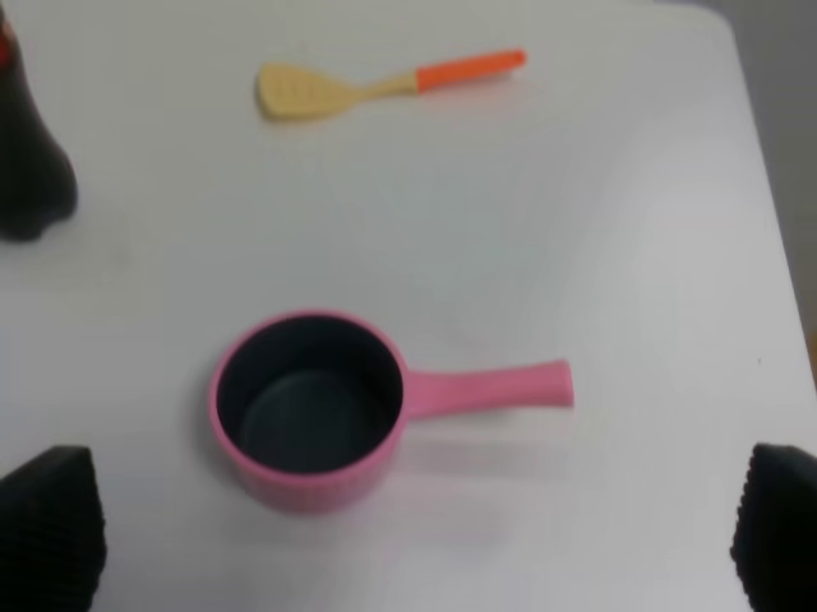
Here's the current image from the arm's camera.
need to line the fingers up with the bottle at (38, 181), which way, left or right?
left
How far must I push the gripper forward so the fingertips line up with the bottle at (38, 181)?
31 cm
